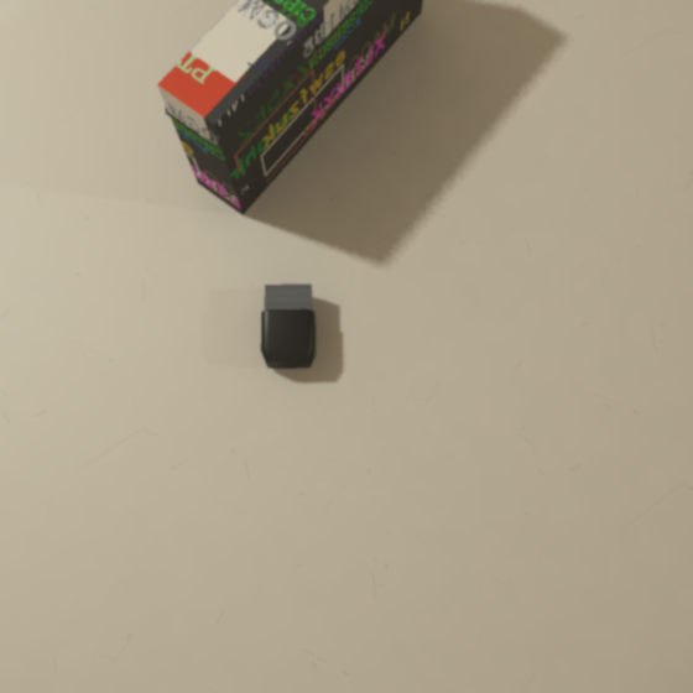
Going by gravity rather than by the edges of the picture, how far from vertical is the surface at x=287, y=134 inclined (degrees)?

0 deg.

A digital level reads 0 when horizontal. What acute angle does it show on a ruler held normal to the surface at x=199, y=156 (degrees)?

0 deg.

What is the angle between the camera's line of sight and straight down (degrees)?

15 deg.

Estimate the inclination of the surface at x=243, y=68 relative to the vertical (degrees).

90 deg.

